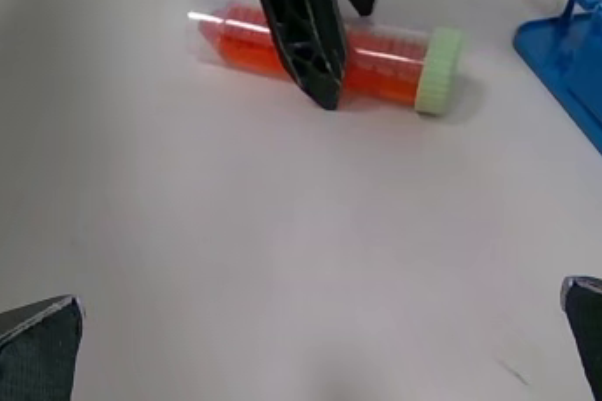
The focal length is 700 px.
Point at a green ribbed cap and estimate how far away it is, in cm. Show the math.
Location: (438, 70)
Edge pixels: (429, 114), (449, 28)
Size in pixels = sqrt((449 - 429)^2 + (114 - 28)^2) = 88 px
True size: about 3.7 cm
Depth = focal length * true size / size in pixels = 700 * 3.7 / 88 = 29.4 cm
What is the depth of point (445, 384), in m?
0.20
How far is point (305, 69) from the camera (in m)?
0.28
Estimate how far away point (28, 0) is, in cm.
33.1
